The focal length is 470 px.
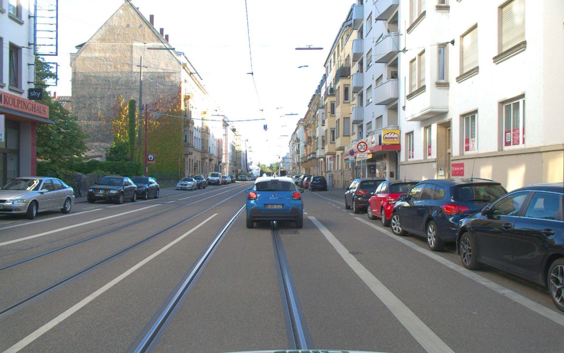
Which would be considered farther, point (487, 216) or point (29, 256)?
point (29, 256)

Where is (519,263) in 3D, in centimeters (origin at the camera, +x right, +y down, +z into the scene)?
(334, 122, 678)

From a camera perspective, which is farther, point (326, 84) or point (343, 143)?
point (326, 84)

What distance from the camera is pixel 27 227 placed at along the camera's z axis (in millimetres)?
13919

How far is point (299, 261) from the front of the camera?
28.4 ft

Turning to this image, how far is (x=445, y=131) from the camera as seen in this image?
2213 cm

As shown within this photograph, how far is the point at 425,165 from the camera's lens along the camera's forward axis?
2406 centimetres

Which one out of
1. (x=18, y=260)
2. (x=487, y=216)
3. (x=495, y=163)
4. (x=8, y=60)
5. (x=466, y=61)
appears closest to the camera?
(x=487, y=216)

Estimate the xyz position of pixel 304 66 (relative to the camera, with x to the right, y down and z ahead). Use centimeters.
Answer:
(74, -430, 1991)

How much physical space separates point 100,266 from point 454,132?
16.4m

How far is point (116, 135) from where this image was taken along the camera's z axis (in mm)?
63899

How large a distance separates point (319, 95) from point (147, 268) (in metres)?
70.9

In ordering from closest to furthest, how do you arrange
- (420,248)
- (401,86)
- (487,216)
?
(487,216) → (420,248) → (401,86)

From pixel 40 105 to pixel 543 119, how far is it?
864 inches

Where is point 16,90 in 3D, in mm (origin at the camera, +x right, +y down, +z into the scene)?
(-12767, -3734, 22423)

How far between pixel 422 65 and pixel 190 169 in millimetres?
52760

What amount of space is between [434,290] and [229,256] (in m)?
4.03

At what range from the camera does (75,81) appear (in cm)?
6384

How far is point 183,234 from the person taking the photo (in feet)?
40.8

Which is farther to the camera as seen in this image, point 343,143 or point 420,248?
point 343,143

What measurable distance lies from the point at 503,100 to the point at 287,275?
39.3 feet

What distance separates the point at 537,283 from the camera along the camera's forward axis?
6.97m

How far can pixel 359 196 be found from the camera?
20.0 metres
